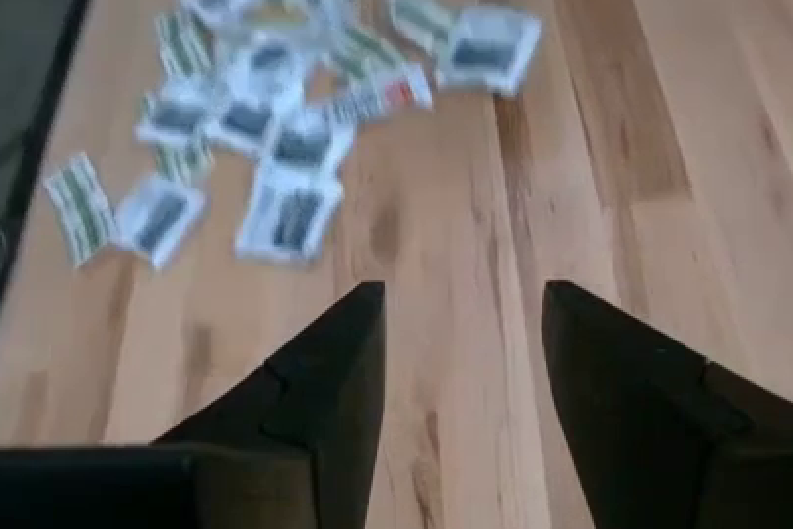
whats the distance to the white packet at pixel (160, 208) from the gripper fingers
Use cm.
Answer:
32.2 cm.
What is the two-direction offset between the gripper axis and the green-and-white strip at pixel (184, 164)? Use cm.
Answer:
Left: 15.4 cm and down: 6.8 cm.
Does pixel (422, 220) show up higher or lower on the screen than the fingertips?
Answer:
Higher.
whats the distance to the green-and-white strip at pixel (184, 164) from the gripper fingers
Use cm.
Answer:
33.1 cm.
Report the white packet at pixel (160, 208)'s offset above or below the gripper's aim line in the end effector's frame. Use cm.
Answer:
Down: 8.9 cm.
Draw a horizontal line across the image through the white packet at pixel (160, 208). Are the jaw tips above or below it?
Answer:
Below.
